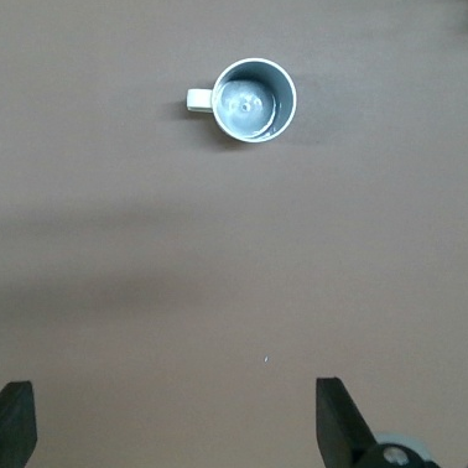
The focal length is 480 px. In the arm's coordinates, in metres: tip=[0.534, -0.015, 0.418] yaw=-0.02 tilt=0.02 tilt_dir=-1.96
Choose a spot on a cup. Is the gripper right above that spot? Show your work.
Cup: at (250, 99)
Where the gripper would land: (198, 216)
Gap right in the image ≈ 0.061 m
Gap up in the image ≈ 0.136 m
Image right, in the arm's axes = (cos(yaw), sin(yaw)) = (cos(-0.02), sin(-0.02)) = (1.000, -0.020)
Image up, in the arm's axes = (-sin(yaw), cos(yaw)) = (0.020, 1.000)
Move = gap right × image right + gap up × image up = 0.061 × (1.000, -0.020) + 0.136 × (0.020, 1.000) = (0.064, 0.135) m
Target = tip + move = (0.534, -0.015) + (0.064, 0.135) = (0.598, 0.120) m
Length of the move = √(0.064² + 0.135²) = 0.149 m
Lined up (within 0.02 m)? 0.149 ≥ 0.02, so no
